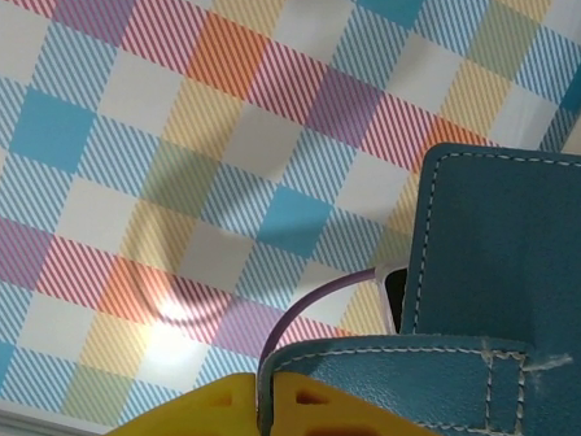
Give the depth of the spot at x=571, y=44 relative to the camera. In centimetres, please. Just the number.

75.9

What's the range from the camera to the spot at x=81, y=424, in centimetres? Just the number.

74.4

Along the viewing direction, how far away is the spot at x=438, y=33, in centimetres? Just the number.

71.3

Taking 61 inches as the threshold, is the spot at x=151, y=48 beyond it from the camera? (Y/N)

N

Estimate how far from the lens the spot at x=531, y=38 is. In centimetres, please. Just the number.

74.4

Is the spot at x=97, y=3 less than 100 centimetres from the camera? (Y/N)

Y

